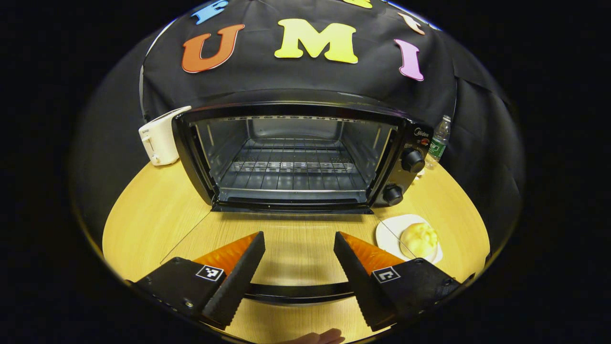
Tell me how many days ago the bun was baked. Can't tell from the photo
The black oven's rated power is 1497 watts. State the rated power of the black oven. The black oven is rated at 1497 watts.
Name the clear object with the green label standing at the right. A plastic bottle
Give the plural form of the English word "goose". The plural of "goose" is "geese".
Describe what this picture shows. A gripper with two orange-lined fingers faces an open, empty black toaster oven on a wooden table, with a yellowish bun on a white plate to the right and colorful letters on a dark cloth behind.
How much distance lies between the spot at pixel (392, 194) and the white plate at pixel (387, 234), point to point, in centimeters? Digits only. 7.3
